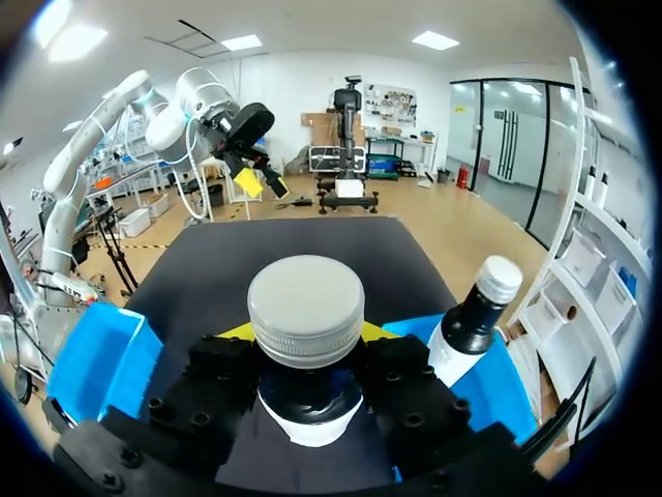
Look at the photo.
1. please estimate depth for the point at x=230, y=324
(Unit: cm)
32.5
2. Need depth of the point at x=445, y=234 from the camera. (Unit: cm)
209.9
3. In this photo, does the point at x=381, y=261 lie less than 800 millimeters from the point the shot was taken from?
yes
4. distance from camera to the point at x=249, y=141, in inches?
13.5
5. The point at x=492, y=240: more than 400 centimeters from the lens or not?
no
